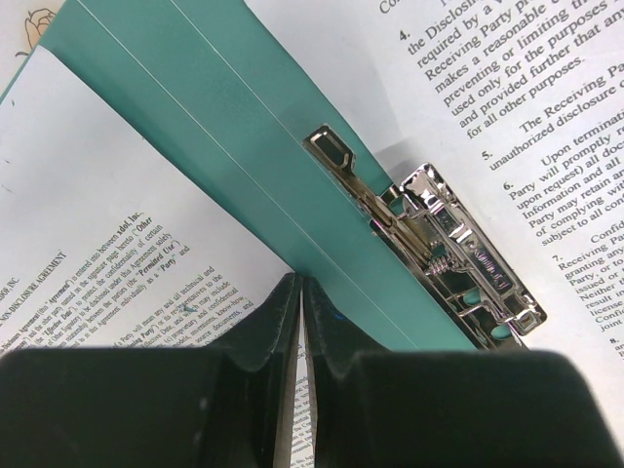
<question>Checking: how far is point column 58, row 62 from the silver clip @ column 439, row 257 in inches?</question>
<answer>5.5 inches.</answer>
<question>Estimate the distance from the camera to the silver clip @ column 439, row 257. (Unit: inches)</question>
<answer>5.2 inches.</answer>
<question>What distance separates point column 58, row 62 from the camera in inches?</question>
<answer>4.6 inches.</answer>
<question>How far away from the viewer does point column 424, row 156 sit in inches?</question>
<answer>4.9 inches.</answer>
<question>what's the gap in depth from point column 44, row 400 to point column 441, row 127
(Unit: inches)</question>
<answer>3.5 inches.</answer>
